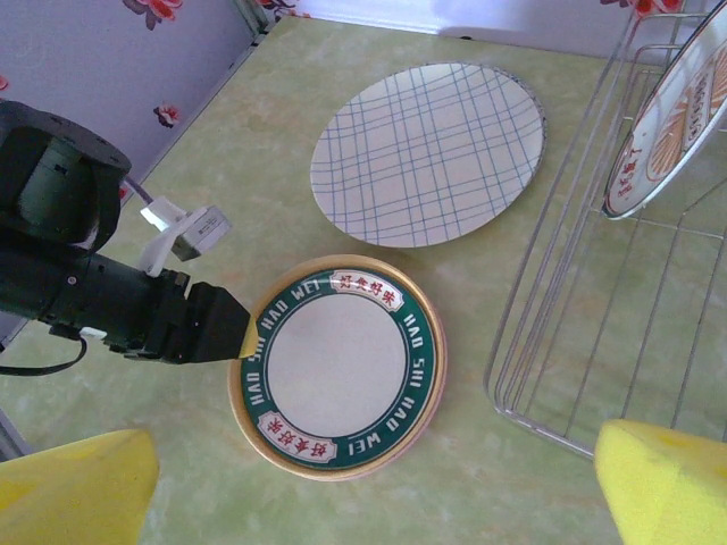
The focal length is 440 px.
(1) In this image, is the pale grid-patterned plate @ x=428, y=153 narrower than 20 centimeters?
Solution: No
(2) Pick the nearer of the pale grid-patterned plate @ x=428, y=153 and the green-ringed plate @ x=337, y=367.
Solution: the green-ringed plate
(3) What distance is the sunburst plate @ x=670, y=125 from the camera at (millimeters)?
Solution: Depth: 348 millimeters.
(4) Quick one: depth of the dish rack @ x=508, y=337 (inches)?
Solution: I'd say 15 inches.
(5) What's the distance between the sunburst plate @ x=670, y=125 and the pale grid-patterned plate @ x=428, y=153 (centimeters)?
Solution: Just about 22 centimeters.
